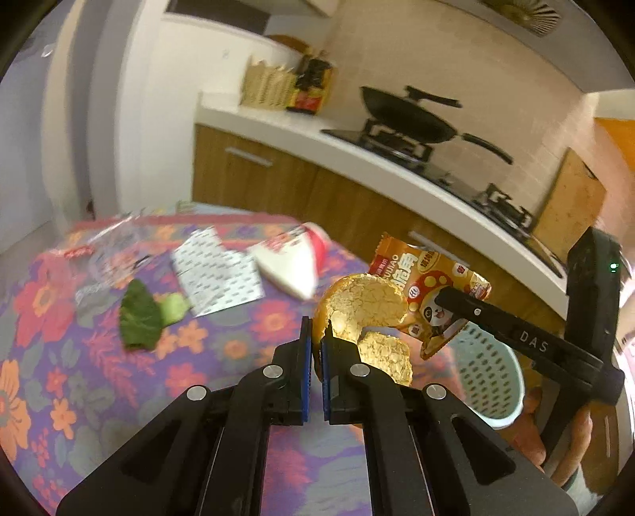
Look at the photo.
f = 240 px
**Question:** Depth to the curled orange peel at (357,305), please. Give it in m. Roughly is fine.
**Answer:** 0.13 m

**Question:** Depth to the point at (299,167), please. Give it in m. Roughly is fine.
**Answer:** 0.50 m

**Question:** Depth to the point at (480,409), please. Give it in m. Roughly is fine.
**Answer:** 0.37 m

**Question:** Depth to the point at (185,132), please. Give it in m. Roughly is fine.
**Answer:** 0.53 m

**Question:** Depth to the point at (277,72), please. Give it in m. Roughly is fine.
**Answer:** 0.58 m

